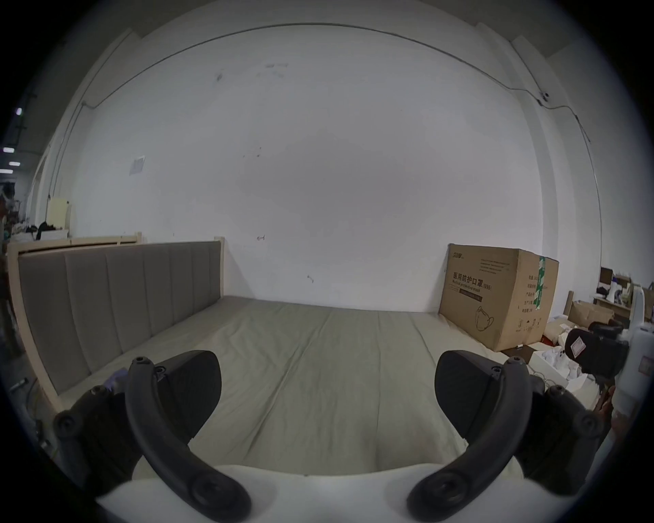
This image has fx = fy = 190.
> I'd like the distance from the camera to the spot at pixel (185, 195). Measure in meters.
1.115 m.
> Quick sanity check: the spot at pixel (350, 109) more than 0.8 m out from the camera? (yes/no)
Yes.
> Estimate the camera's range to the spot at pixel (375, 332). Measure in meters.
0.866 m.
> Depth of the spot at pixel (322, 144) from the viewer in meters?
1.094 m.
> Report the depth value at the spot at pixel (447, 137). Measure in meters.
1.077 m.
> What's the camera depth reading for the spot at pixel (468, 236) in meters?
1.170 m.
